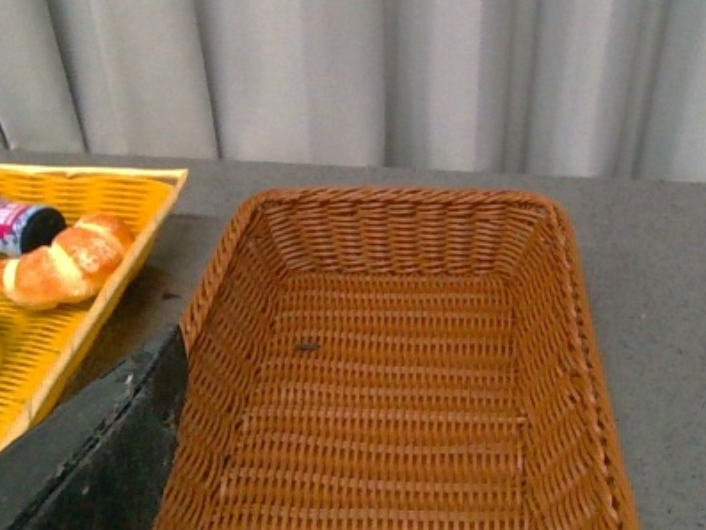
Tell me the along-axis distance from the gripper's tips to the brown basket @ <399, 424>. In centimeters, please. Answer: 21.7 centimeters or so.
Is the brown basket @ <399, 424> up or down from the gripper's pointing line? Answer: You'd move down.
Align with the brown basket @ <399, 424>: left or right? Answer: Left, I think.
